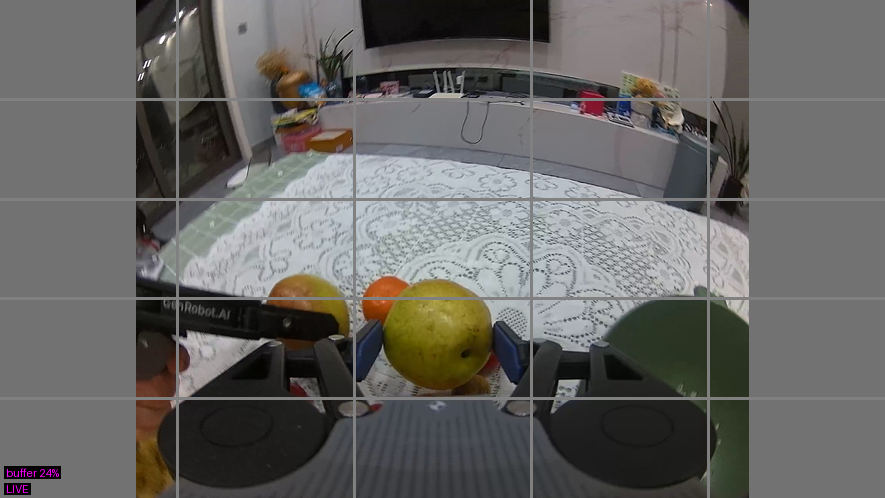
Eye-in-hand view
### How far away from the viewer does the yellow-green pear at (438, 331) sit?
12 cm

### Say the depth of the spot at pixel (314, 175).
53 cm

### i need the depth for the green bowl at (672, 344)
15 cm

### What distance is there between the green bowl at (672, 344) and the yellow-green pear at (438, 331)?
18 cm

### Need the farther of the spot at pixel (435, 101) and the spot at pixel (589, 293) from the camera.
the spot at pixel (435, 101)

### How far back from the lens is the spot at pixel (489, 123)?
150 cm

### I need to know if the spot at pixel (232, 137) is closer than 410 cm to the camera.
yes

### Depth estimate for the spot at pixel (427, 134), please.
169 cm

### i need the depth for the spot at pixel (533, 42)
128 cm

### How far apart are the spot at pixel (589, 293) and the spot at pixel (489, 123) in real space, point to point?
149 cm

